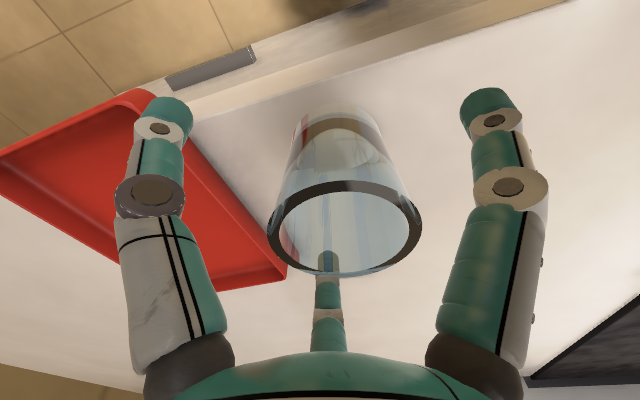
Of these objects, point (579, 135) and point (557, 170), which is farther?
point (557, 170)

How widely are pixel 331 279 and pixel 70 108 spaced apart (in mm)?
1605

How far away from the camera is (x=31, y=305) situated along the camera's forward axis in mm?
390

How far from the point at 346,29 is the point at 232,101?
1.617 feet

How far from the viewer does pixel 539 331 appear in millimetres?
452

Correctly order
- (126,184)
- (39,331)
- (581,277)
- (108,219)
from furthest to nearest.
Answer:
(39,331)
(581,277)
(108,219)
(126,184)

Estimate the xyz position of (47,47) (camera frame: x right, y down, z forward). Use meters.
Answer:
(-1.088, -0.609, 0.952)

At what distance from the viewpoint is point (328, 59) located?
180 mm

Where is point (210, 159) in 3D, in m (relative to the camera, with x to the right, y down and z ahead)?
(-0.088, -0.033, 0.192)

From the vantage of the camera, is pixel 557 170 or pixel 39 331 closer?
pixel 557 170

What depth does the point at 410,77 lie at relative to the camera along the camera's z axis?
14.9 cm

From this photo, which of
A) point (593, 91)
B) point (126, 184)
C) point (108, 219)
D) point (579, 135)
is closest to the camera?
point (126, 184)

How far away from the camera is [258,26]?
0.900 metres

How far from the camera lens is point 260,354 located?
22.60 inches

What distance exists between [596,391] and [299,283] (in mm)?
935

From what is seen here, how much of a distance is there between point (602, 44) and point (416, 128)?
0.346ft

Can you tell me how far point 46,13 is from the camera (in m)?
0.878

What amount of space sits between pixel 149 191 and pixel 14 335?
78.3cm

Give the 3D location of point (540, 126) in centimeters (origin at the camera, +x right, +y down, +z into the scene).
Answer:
(15.8, -5.3, 17.1)

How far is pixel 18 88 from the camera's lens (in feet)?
3.482

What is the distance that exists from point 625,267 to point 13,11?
178.8cm

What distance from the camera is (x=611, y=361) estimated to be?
0.554 m

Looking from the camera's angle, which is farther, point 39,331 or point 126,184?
point 39,331
